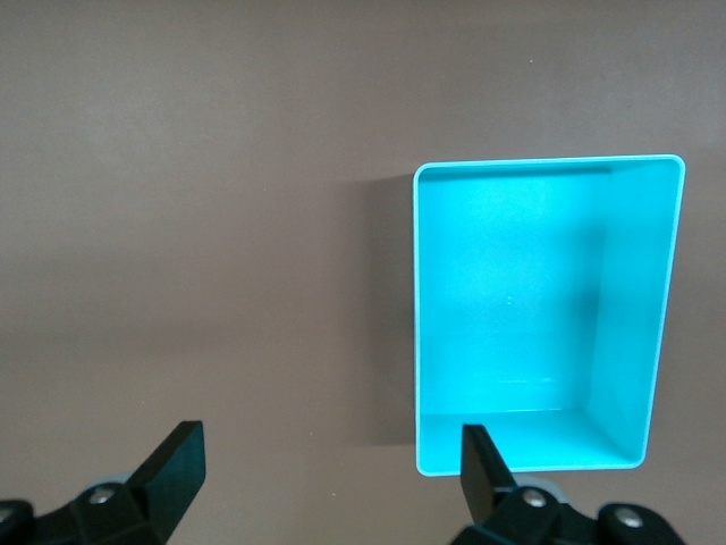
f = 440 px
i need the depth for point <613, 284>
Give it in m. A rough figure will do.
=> 0.50 metres
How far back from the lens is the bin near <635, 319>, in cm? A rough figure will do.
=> 46 centimetres
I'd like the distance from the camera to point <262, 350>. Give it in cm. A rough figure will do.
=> 53 centimetres
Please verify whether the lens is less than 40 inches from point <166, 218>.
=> Yes
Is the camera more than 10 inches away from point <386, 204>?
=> Yes
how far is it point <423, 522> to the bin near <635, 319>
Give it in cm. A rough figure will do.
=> 38 centimetres
